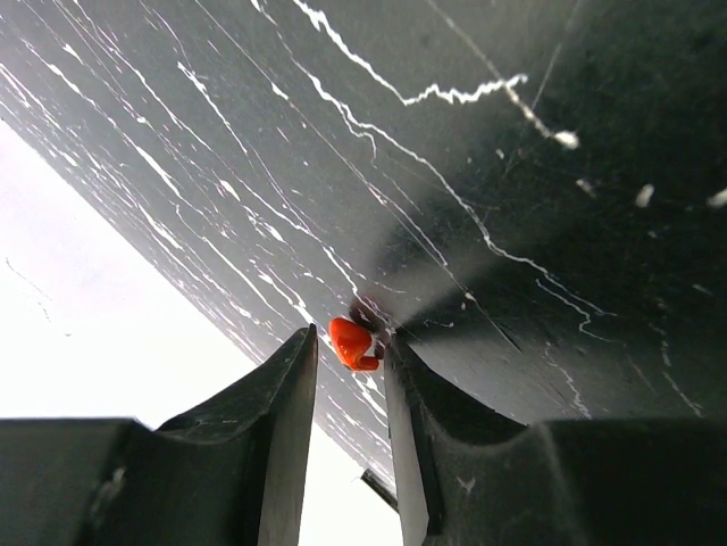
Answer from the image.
1. How far do you reckon the spot at pixel (118, 101) is from the spot at pixel (125, 184)?
A. 252 millimeters
B. 503 millimeters
C. 127 millimeters
C.
2. depth of the spot at pixel (583, 281)
A. 71 millimeters
B. 39 millimeters
C. 129 millimeters
A.
3. Quick one: depth of the spot at pixel (230, 126)?
A. 71 millimeters
B. 333 millimeters
C. 119 millimeters
D. 199 millimeters
C.
4. Compared to the spot at pixel (398, 457), how much farther from the lens is the spot at pixel (125, 184)?
A. 301 millimeters
B. 103 millimeters
C. 176 millimeters
C.
5. please estimate depth for the spot at pixel (110, 371)
A. 1010 millimeters
B. 537 millimeters
B.
6. If you stretched a string from the spot at pixel (110, 371) straight to the spot at pixel (281, 46), how long would it be?
A. 560 millimeters
B. 840 millimeters
A.
7. If I'm looking through this camera, how far away is the spot at pixel (281, 46)?
A. 122 millimeters
B. 80 millimeters
B.
